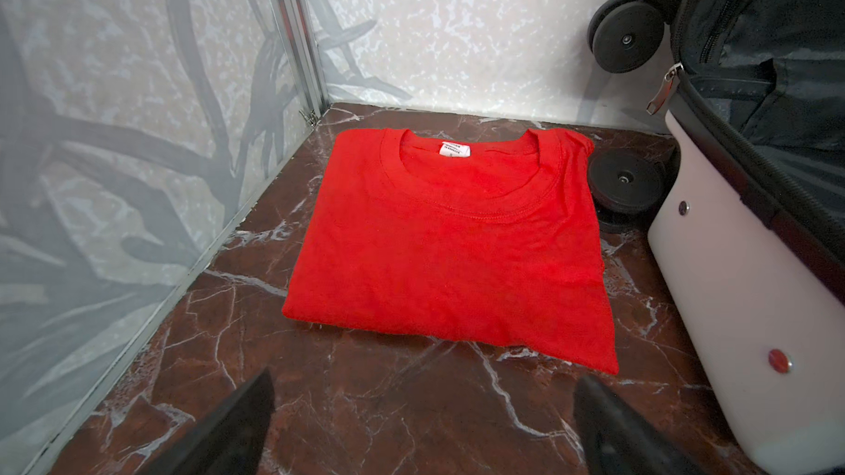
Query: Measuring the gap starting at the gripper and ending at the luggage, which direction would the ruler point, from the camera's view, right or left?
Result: right
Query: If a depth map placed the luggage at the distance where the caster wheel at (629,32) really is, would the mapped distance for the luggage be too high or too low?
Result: too high
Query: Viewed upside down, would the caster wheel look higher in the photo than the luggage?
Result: no
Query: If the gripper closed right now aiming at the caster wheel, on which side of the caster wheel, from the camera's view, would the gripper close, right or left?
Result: left
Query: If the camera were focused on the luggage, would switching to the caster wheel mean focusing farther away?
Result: yes
